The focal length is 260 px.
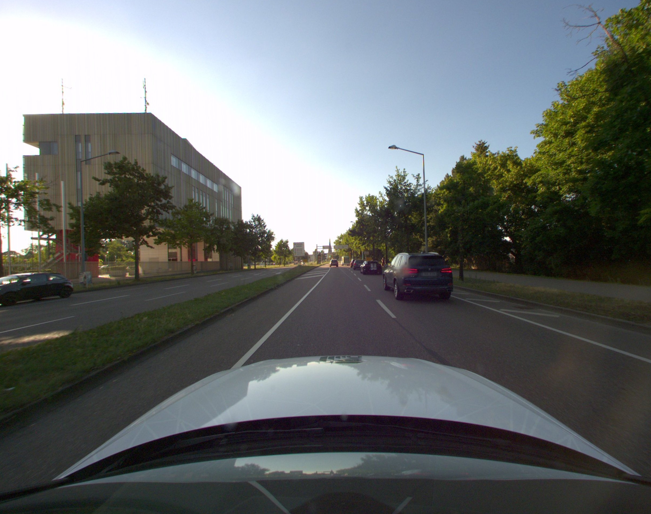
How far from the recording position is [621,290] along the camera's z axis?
8.79 m

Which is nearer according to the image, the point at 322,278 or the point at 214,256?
the point at 322,278

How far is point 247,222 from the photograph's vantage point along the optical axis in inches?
2506

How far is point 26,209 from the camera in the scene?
16.9 m

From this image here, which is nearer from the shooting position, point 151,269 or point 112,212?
point 112,212

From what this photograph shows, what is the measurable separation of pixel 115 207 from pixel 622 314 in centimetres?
3034

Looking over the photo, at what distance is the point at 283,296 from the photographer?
1100 centimetres

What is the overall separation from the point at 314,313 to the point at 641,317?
7277 millimetres

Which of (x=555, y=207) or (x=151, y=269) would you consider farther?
(x=151, y=269)

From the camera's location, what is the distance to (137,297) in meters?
12.9

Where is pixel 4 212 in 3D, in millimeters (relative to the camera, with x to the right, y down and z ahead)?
(-18518, -2526, 15981)

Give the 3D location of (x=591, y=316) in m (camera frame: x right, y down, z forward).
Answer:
(6.26, 1.37, 5.83)

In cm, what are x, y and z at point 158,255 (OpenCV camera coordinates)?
(-3743, -33, 6055)

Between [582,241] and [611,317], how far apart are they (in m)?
13.6

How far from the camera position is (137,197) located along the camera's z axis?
2370cm

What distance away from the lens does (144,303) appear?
412 inches

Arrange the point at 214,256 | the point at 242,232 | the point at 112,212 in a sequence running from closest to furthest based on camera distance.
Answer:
the point at 112,212 → the point at 242,232 → the point at 214,256

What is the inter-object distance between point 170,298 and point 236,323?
6.95 metres

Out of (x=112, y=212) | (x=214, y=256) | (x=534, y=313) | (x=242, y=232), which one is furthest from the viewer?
(x=214, y=256)

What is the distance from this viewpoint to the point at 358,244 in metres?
53.0

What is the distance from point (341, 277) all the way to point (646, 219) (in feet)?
54.7

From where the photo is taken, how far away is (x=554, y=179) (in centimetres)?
1250

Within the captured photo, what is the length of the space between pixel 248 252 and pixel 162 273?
1779cm
